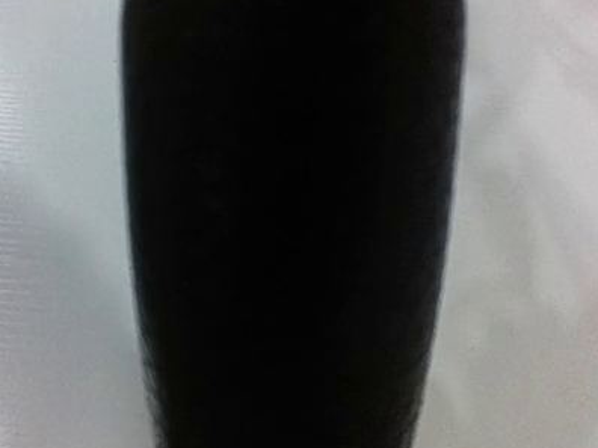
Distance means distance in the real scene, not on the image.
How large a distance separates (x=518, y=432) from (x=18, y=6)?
1.362 feet

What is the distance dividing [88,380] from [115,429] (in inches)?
1.11

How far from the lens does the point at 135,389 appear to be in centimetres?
24.6

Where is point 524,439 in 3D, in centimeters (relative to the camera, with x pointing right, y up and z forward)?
(14.2, -13.7, 28.6)

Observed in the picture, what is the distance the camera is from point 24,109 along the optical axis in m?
0.264

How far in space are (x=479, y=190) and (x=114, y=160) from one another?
0.225 meters

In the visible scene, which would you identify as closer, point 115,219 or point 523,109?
point 115,219

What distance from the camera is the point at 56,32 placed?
10.99 inches

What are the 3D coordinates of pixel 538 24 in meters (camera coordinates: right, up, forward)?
(0.202, 0.162, 0.377)

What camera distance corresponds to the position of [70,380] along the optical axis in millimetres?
238

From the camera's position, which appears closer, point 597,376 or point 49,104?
point 49,104

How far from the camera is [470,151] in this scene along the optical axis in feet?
1.071

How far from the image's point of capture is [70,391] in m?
0.237

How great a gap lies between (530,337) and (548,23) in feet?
0.854

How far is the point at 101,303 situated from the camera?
25.2 cm

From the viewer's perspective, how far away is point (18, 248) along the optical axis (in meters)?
0.247

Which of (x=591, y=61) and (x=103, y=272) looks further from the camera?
(x=591, y=61)
